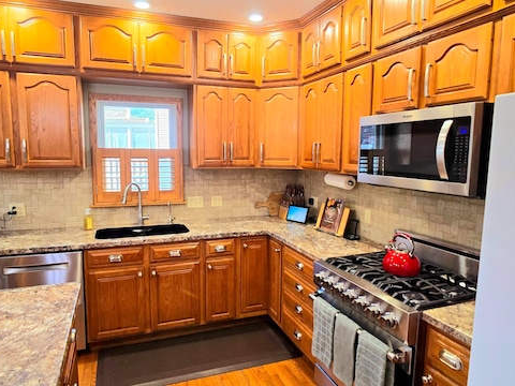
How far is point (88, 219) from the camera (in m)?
2.975
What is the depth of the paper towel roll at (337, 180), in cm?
274.0
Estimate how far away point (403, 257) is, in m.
1.857
